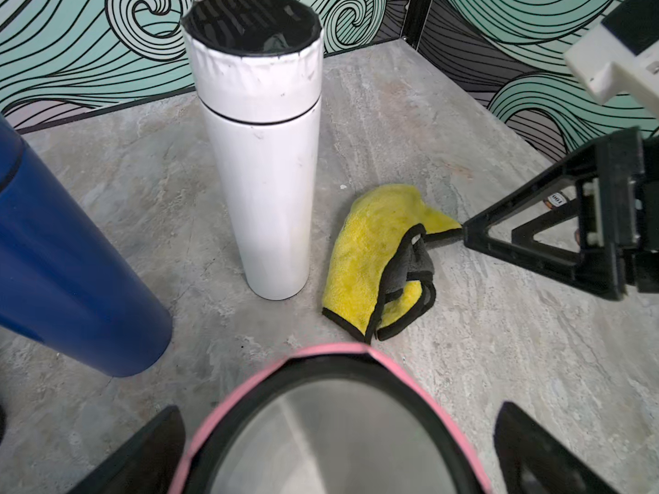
Q1. What is the lateral distance, with direction, from the gripper tips to the cloth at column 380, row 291? [m] Answer in JSON. Use signs: + is right.
A1. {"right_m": 0.038}

Q2. Tool tip moves 0.32 m along its heading. Still short of the cloth afterwards? Answer in JSON.
A2. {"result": false}

